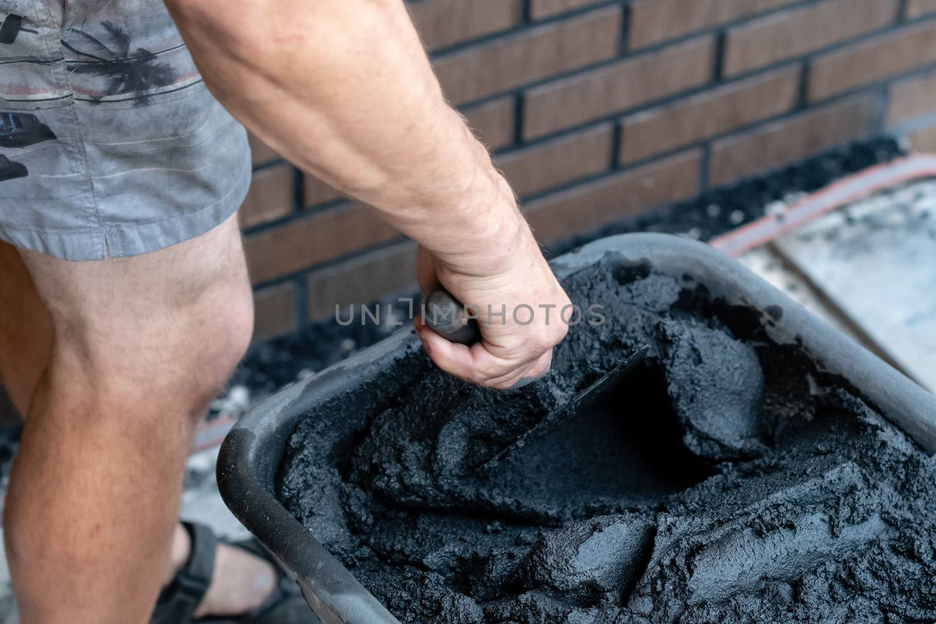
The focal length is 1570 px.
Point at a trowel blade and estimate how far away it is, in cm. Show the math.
Pixel: (571, 405)
Endpoints: (483, 471), (648, 351)
Apparent span = √((648 - 483)² + (471 - 351)²) = 204 px
Physical span ≈ 14.3 cm
Distance = focal length × physical span / apparent span = 1570 × 14.3 / 204 = 110.1 cm
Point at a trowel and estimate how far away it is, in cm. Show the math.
Pixel: (470, 334)
Endpoints: (423, 313), (588, 405)
Apparent span = √((588 - 423)² + (405 - 313)²) = 189 px
Physical span ≈ 12.2 cm
Distance = focal length × physical span / apparent span = 1570 × 12.2 / 189 = 101.3 cm
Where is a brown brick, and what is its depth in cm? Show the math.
Pixel: (529, 55)
Endpoints: (443, 83), (619, 27)
Apparent span = √((619 - 443)² + (83 - 27)²) = 185 px
Physical span ≈ 19.1 cm
Distance = focal length × physical span / apparent span = 1570 × 19.1 / 185 = 162.1 cm
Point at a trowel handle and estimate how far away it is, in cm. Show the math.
Pixel: (449, 317)
Endpoints: (425, 294), (475, 342)
Apparent span = √((475 - 425)² + (342 - 294)²) = 69 px
Physical span ≈ 4.4 cm
Distance = focal length × physical span / apparent span = 1570 × 4.4 / 69 = 100.1 cm
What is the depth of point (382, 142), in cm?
88.3
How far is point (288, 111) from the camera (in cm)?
86.4
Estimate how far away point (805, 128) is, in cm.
190.9
